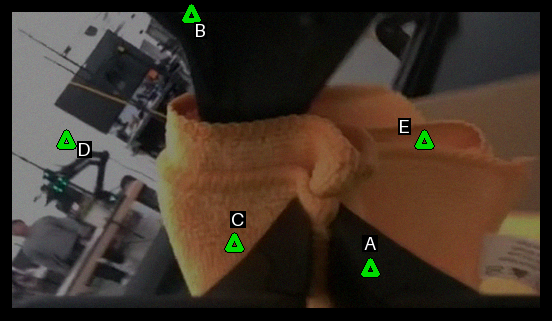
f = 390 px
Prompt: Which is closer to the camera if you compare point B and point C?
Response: Point B

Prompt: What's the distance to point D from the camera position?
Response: 250.4 cm

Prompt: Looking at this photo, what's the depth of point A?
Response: 6.8 cm

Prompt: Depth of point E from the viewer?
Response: 12.5 cm

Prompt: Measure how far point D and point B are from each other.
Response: 276.3 cm

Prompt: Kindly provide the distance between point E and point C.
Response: 6.8 cm

